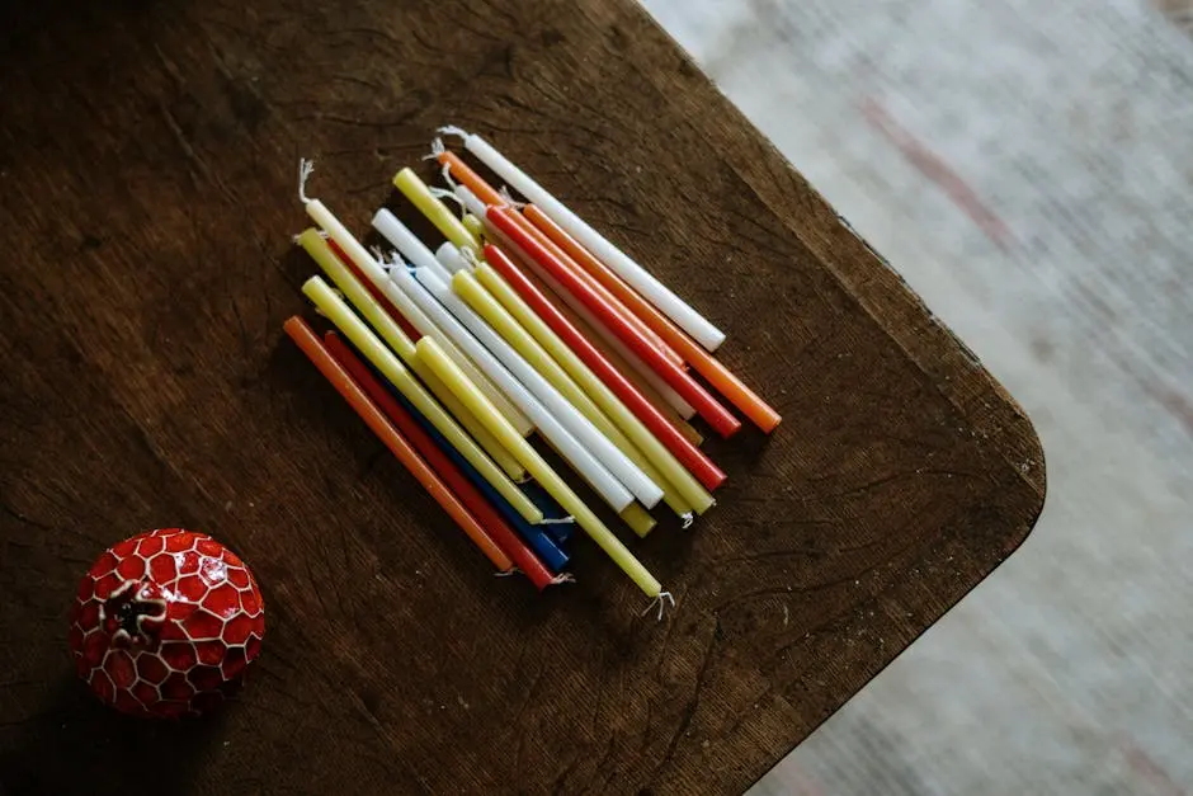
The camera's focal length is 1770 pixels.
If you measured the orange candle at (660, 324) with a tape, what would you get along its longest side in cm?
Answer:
Approx. 10.3 cm.
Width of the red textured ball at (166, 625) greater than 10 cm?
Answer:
No.
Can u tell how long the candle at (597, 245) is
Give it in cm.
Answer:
Approx. 10.7 cm.
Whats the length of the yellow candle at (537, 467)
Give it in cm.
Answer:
Approx. 10.6 cm.
